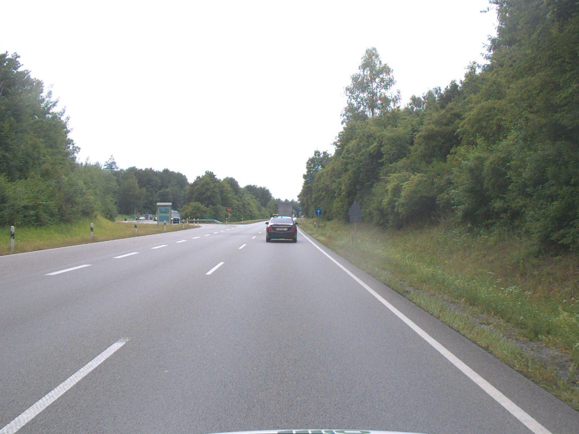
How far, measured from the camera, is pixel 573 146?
15154 mm

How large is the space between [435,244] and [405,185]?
8793mm

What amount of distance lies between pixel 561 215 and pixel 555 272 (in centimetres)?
203

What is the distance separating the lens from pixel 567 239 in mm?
13235

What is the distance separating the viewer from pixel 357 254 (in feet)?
80.8

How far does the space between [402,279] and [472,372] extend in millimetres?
9439

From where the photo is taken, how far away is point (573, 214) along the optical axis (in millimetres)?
14011

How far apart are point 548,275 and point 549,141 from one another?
4.98m

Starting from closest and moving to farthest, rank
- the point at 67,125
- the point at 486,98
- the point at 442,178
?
the point at 486,98 < the point at 442,178 < the point at 67,125

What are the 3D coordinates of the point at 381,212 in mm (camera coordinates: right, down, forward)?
(5941, -253, 37713)

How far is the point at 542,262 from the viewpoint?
13944mm

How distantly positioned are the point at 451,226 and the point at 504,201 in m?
6.35

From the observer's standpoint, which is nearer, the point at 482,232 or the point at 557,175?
the point at 557,175

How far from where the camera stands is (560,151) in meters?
15.0

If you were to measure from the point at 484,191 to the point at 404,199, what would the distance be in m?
9.52

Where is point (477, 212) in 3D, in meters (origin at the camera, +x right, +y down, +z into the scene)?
(7.01, -0.15, 21.68)

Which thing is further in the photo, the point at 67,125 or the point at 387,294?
the point at 67,125

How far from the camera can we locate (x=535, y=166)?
16.6m

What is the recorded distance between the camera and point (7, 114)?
40.3 meters

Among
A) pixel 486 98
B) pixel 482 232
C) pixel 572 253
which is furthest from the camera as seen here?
pixel 486 98

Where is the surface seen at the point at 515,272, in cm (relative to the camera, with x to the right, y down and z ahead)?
(570, 134, 1470)

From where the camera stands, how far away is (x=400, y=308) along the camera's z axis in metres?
9.85
